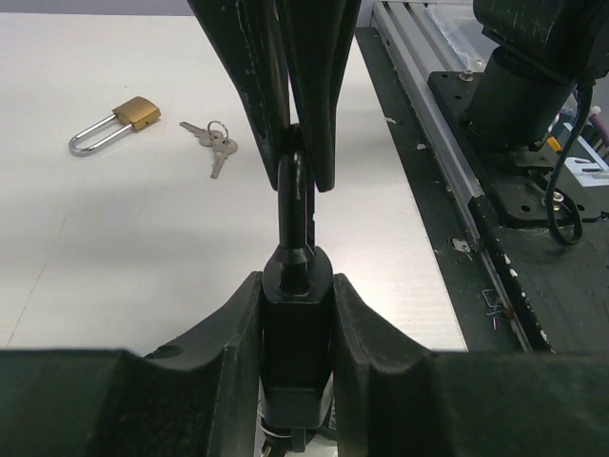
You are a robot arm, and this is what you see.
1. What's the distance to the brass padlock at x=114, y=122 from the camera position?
approx. 30.5 cm
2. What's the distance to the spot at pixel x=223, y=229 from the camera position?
approx. 24.1 cm
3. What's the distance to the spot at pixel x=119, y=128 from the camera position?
approx. 30.2 cm
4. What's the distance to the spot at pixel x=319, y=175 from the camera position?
approx. 11.8 cm
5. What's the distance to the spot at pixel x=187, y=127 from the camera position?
approx. 30.7 cm
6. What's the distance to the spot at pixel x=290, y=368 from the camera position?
approx. 12.0 cm
